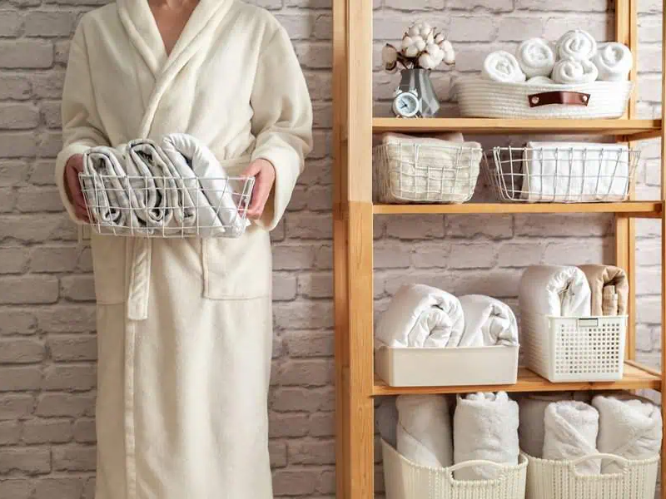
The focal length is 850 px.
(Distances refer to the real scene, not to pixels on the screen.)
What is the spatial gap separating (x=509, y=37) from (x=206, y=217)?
1038 mm

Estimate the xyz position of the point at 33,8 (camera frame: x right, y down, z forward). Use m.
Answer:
(-0.77, -0.62, 2.17)

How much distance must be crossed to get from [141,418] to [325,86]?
0.97 metres

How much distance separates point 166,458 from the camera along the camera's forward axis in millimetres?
1876

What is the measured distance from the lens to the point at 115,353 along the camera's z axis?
1909 mm

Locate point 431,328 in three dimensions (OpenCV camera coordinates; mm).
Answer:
(227, 181, 1954)

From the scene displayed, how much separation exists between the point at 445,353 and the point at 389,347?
0.43ft

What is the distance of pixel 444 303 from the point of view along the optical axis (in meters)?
1.96

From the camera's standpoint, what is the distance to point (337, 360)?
225cm

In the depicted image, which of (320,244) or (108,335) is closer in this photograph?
(108,335)

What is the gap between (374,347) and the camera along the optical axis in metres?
2.16

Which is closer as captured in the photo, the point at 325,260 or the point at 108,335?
the point at 108,335

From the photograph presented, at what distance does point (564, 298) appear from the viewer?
2.01 metres

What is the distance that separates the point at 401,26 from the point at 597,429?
3.72 ft

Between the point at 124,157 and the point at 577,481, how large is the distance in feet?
4.06

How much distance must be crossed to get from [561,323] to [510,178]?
1.25 ft

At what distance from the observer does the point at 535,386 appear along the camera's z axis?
1984mm

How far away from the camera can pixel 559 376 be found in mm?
1972

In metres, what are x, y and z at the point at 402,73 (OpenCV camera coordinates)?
(0.17, -0.43, 2.05)

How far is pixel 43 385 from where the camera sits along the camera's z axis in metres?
2.23
